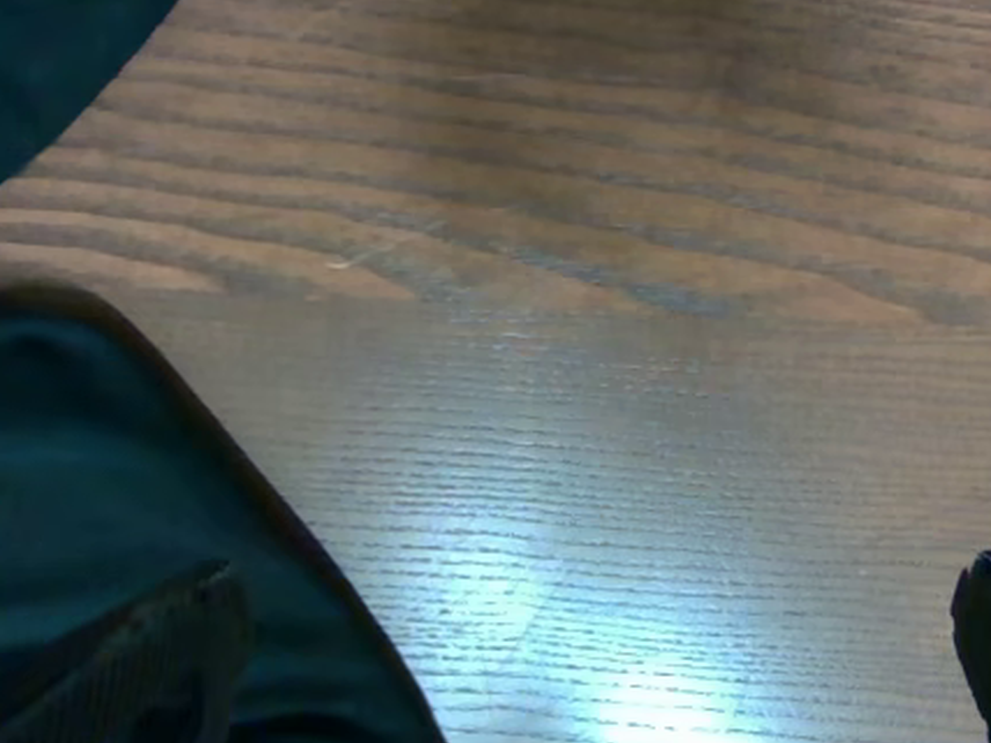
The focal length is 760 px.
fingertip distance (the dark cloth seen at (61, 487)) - 21.0 cm
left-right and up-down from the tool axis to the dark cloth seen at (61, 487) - left by 16.4 cm and down by 7.0 cm
